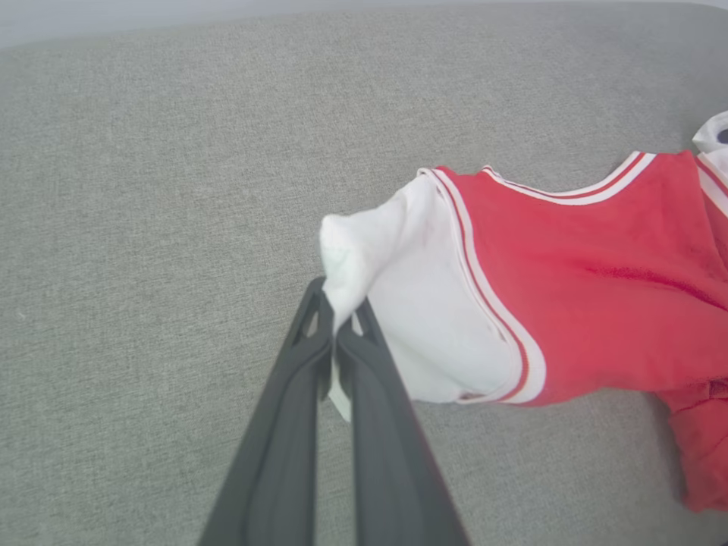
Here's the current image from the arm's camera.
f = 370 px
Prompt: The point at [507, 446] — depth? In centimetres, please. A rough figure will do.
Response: 21 centimeters.

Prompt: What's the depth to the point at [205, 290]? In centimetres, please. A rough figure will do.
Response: 21 centimeters.

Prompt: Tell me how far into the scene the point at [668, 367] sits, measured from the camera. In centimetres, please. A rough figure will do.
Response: 21 centimeters.

